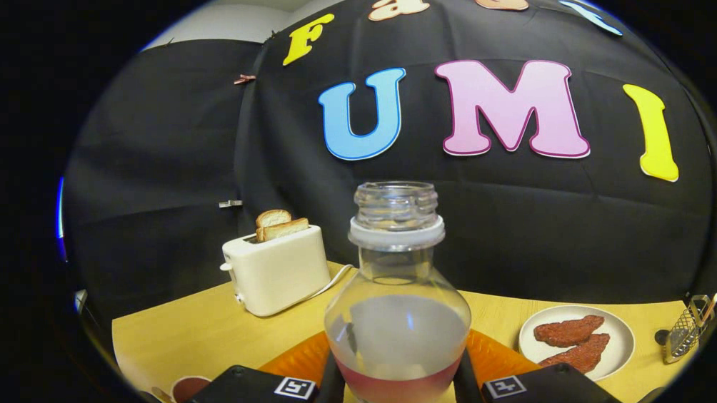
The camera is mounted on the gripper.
Q1. I need to know which is nearer the camera, the spot at (328, 226) or the spot at (543, 247). Answer in a sentence.
A1. The spot at (543, 247) is closer.

Q2. Estimate the true distance between the spot at (543, 247) and the spot at (405, 327). Measure in m. Tell me briefly.
A2. Looks like 0.481 m.

Q3. Depth of the spot at (378, 198) from the viewer in m? Tell me briefly.
A3. Close to 0.079 m.

Q4. depth check: the spot at (554, 366) vs the spot at (453, 124), which is farther
Answer in a sentence.
A4. The spot at (453, 124) sits farther back.

Q5. Say how far the spot at (498, 71) is from the spot at (453, 124). Measure in m. Answer in a sentence.
A5. They're about 0.202 m apart.

Q6. Tell me how far into the scene the spot at (498, 71) sits, measured from the camera. Measure in m. Tell me briefly.
A6. About 0.390 m from the camera.

